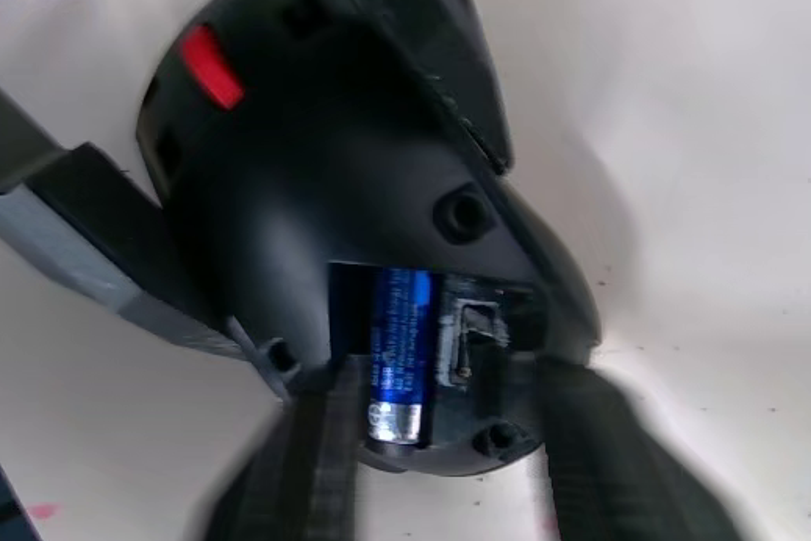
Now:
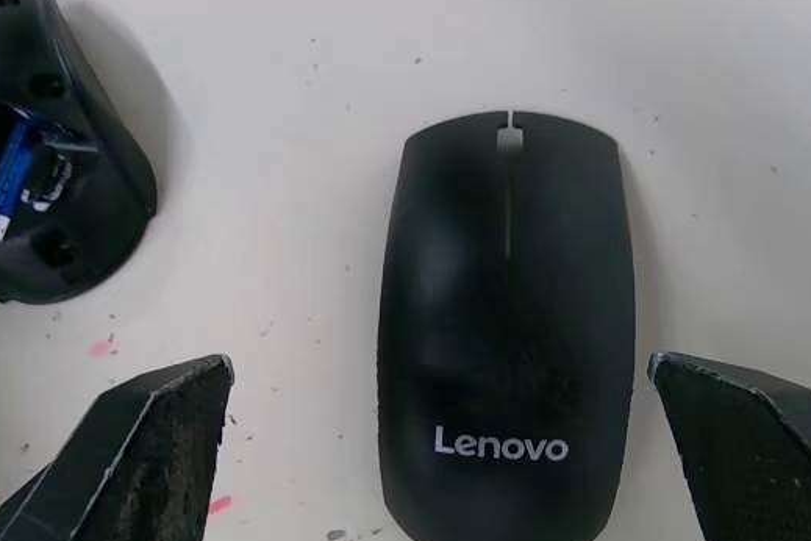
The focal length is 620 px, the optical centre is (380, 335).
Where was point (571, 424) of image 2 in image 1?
out of view
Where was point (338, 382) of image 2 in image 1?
out of view
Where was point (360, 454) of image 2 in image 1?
out of view
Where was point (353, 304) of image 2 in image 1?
out of view
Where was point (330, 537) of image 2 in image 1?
out of view
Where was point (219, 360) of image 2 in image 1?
on the gripper
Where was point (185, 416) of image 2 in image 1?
on the gripper
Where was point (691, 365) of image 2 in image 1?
on the gripper
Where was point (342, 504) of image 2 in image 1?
out of view
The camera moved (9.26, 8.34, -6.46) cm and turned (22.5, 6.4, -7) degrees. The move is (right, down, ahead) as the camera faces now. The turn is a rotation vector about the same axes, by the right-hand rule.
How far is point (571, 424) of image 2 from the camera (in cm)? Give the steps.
Same point in image 1: out of view, so can't triangulate
Depth by eye ≈ 12.3 cm
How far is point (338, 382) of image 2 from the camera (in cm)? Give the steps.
Same point in image 1: out of view, so can't triangulate
Depth by eye ≈ 15.6 cm
